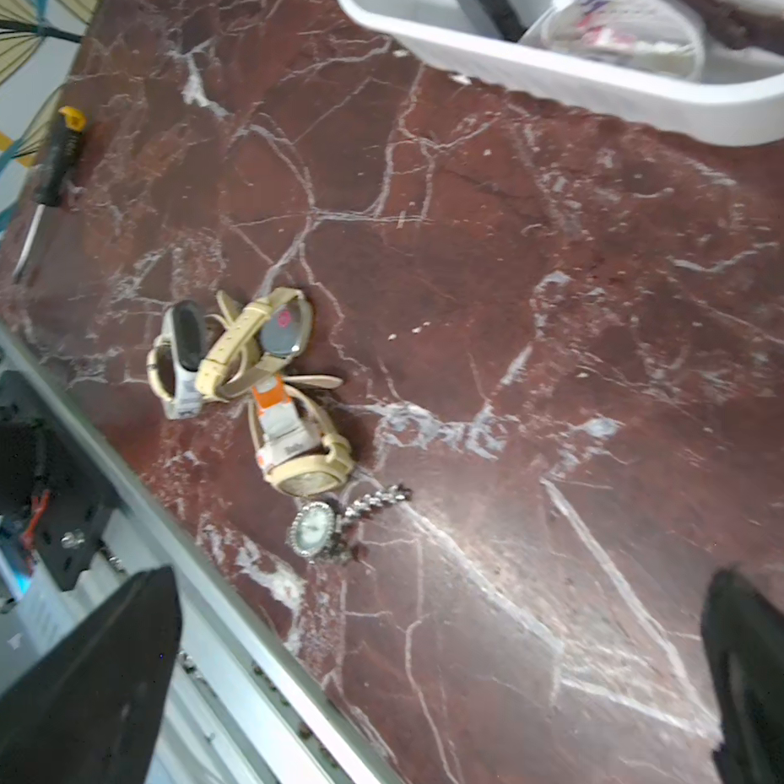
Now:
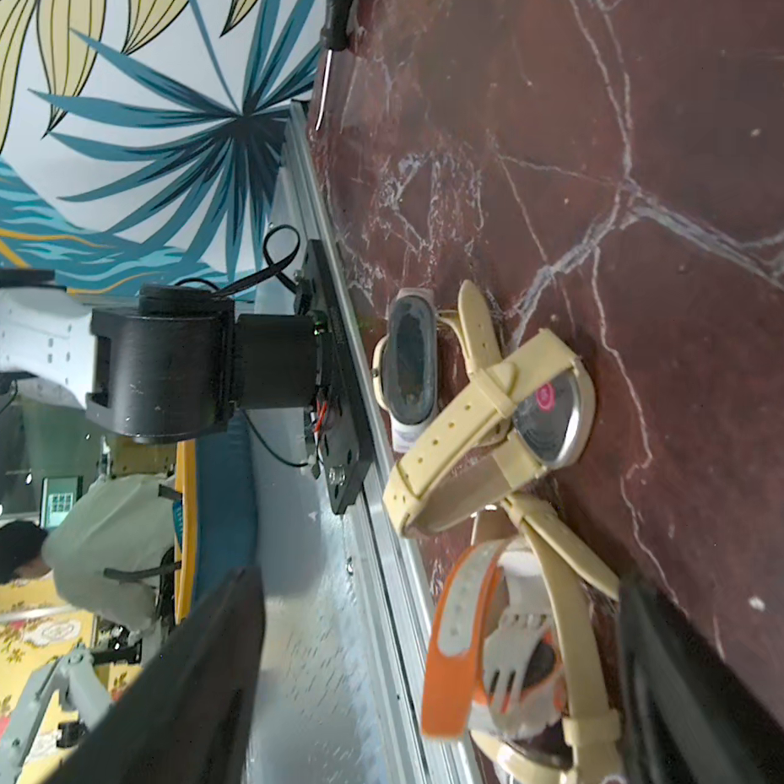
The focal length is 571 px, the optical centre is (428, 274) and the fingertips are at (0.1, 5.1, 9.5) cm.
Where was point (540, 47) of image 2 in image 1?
[255, 167]
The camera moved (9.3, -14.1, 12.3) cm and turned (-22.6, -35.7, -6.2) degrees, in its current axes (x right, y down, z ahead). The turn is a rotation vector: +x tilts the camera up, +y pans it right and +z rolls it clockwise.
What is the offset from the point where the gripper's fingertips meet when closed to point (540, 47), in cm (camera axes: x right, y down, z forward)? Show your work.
Match in image 1: (255, 167)
Lens distortion: small
Corrected for the turn = (255, 167) rotated by (22.6, 35.7, 6.2) degrees = (660, -113)
Shift in y = -113 − 47 = -160 px
Pixels from centre = -113 − 274 = -387 px
Depth = (focal length × move down − pixels from centre × move ahead) ÷ shift = (571 × (-14.1) − (-387) × 12.3) ÷ (-160) = (-8051.1 − (-4760.1)) ÷ (-160) = -3291 ÷ (-160) = 20.6 cm
Right of the camera ≈ 4.1 cm
Down from the camera ≈ -7.6 cm
From the fingertips = (right, down, depth) − fingertips = (4.1, -7.6, 20.6) − (0.1, 5.1, 9.5) = (4.0, -12.7, 11.1) cm
Is that point where the fingertips would close? no
